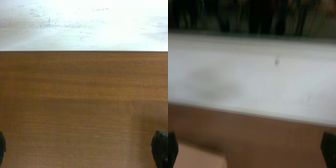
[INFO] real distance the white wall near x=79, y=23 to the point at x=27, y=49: 20.9 cm.
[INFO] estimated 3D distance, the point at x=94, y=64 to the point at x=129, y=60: 10.6 cm.
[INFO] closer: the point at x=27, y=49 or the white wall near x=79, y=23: The white wall near x=79, y=23.
